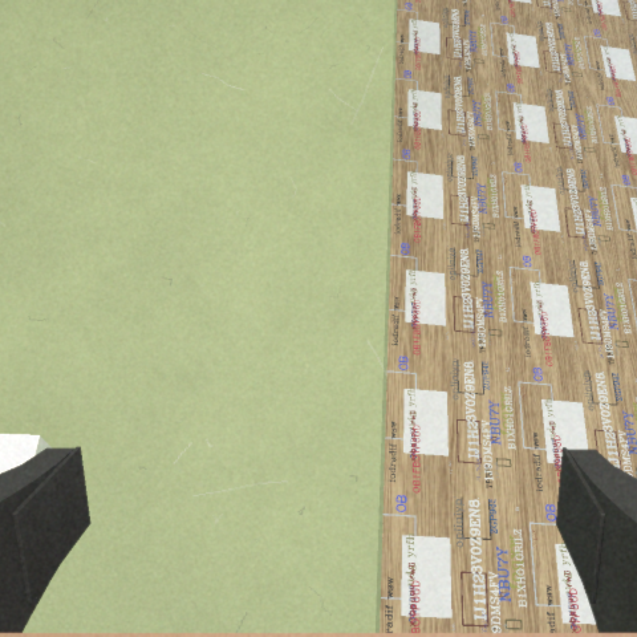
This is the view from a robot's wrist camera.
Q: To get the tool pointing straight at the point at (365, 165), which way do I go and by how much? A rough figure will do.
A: right by 0cm, then up by 4cm
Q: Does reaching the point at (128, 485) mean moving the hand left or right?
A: left
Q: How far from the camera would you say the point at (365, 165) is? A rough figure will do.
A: 37cm
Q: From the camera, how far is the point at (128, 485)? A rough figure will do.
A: 27cm
